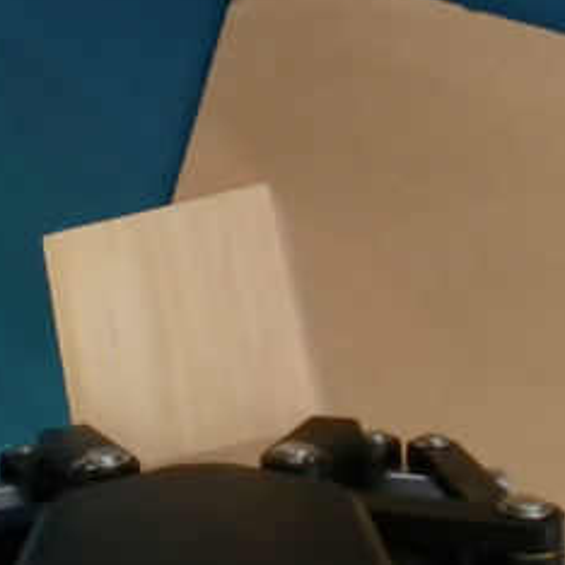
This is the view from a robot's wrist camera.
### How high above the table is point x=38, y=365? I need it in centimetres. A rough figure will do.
About 0 cm

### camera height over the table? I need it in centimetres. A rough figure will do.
About 38 cm

